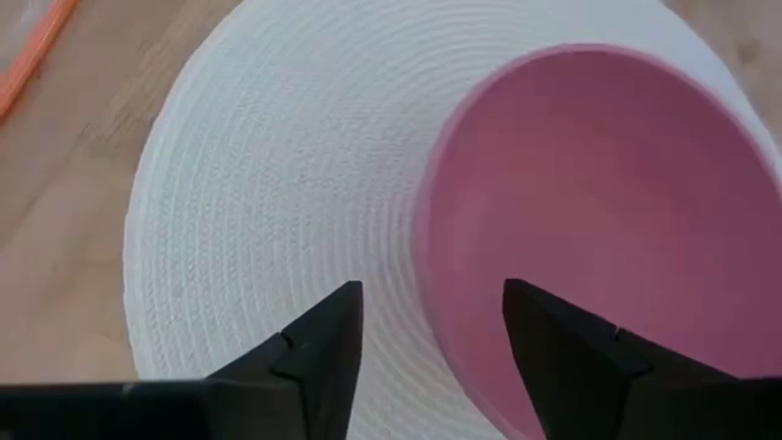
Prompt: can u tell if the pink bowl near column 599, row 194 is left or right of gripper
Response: I'm going with right.

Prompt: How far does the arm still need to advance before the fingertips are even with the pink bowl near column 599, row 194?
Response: That'd be 2.4 in.

